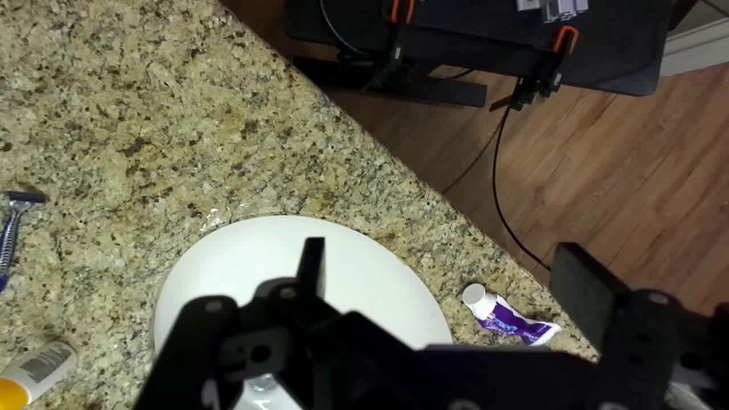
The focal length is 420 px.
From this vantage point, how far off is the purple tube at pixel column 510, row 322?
About 55.1 cm
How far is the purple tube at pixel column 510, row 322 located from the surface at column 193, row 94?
About 48.7 cm
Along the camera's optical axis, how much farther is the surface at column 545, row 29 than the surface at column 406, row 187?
About 10.8 cm
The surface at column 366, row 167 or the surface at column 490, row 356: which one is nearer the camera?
The surface at column 490, row 356
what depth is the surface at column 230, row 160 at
About 50.3 cm
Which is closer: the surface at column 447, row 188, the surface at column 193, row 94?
The surface at column 193, row 94
